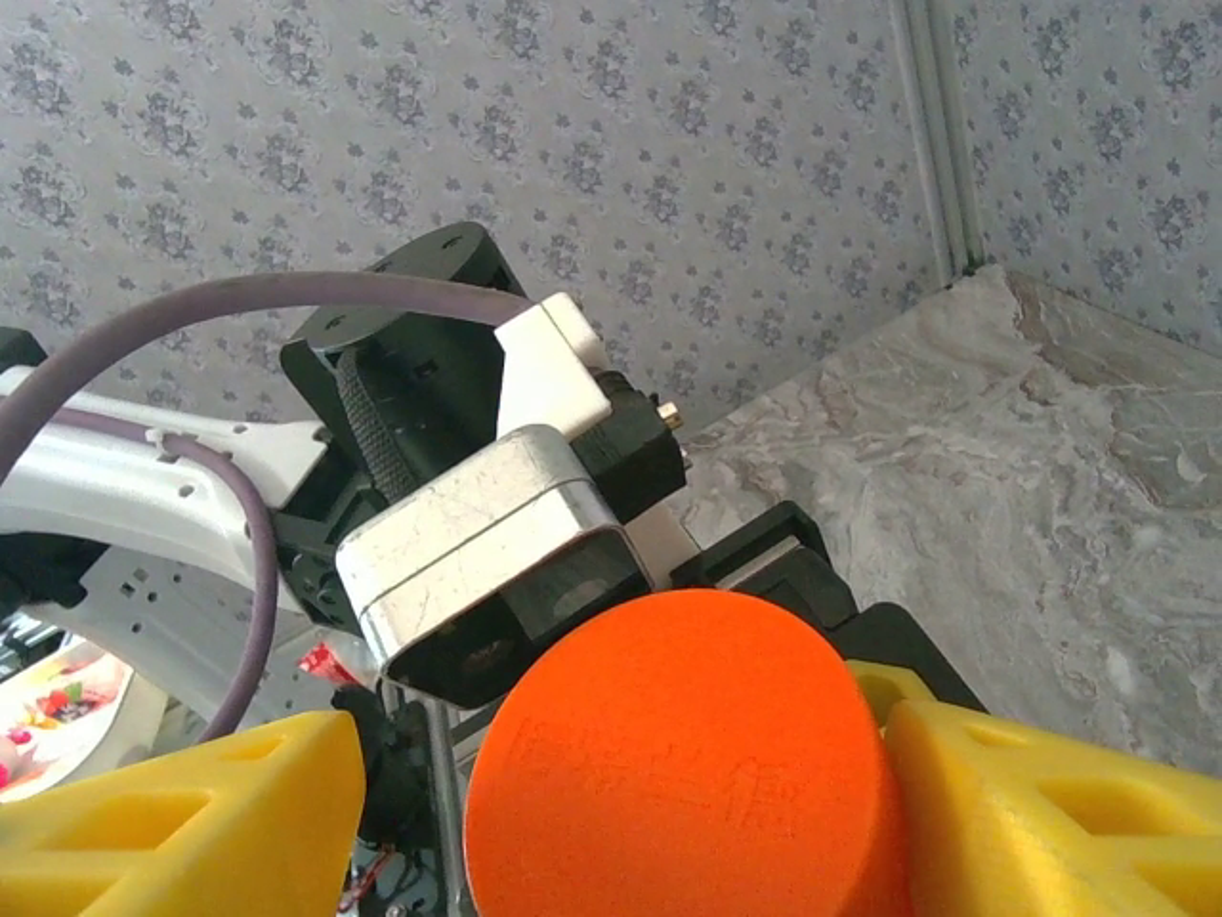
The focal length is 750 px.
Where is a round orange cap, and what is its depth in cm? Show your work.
Location: (678, 765)
Edges: (480, 753), (884, 753)
Span in the image = 884 − 480 = 404 px
Physical span ≈ 4.7 cm
Distance = focal length × physical span / span in the image = 750 × 4.7 / 404 = 8.7 cm
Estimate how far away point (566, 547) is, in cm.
10.8
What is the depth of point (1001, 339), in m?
0.724
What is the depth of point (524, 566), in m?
0.107
